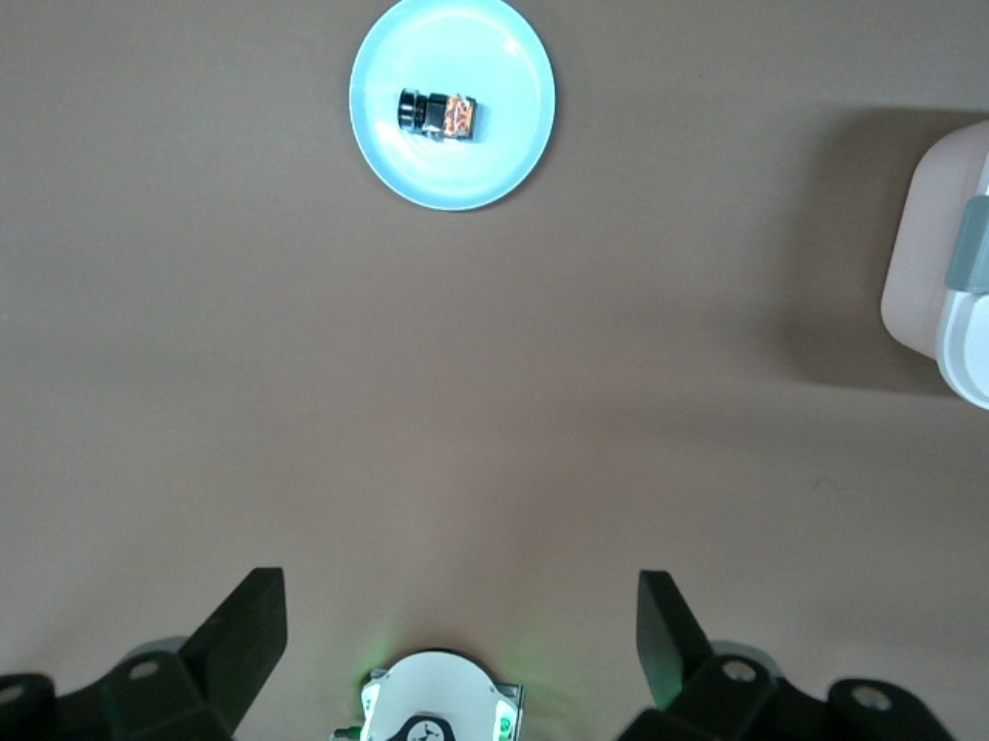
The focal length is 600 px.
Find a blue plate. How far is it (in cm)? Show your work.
Location: (469, 47)
Edge pixels: (350, 104), (553, 104)
Size in pixels = 553 − 350 = 203 px
Actual size ≈ 18.4 cm
Depth = focal length × actual size / size in pixels = 600 × 18.4 / 203 = 54.4 cm
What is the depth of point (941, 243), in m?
0.46
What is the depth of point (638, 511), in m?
0.65
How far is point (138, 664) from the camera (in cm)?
10.4
